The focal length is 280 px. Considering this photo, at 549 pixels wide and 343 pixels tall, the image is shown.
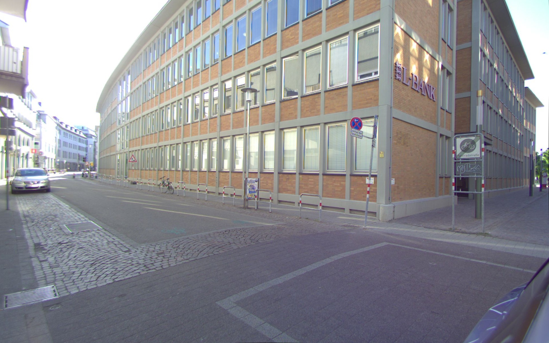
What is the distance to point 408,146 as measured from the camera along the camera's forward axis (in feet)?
35.6

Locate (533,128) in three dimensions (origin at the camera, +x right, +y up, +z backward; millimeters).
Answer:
(38957, 5727, -42155)

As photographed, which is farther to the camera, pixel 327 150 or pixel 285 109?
pixel 285 109

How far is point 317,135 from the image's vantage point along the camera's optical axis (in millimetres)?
11822

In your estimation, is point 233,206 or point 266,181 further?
point 266,181

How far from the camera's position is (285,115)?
13015mm

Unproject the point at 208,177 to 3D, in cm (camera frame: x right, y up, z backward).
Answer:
(-393, -56, -1790)

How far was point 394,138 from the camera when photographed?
9966 mm

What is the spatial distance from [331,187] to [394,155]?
2.55 meters

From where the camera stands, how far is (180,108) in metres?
21.8

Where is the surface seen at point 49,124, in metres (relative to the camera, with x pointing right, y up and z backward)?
(-62.27, 11.92, -79.76)

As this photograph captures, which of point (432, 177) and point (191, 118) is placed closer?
point (432, 177)

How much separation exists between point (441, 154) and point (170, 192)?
15428 millimetres

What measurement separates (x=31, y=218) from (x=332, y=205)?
9.82 meters

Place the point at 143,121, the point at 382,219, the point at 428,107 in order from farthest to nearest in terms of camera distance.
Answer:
the point at 143,121 > the point at 428,107 > the point at 382,219

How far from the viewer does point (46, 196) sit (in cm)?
1413

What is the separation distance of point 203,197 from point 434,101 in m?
12.2

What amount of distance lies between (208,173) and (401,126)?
1165 centimetres

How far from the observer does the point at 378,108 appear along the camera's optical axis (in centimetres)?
971

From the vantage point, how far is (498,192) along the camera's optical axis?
21629 millimetres

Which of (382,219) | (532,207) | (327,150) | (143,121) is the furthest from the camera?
(143,121)

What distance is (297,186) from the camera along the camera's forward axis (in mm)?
12322

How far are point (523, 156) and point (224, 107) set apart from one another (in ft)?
119
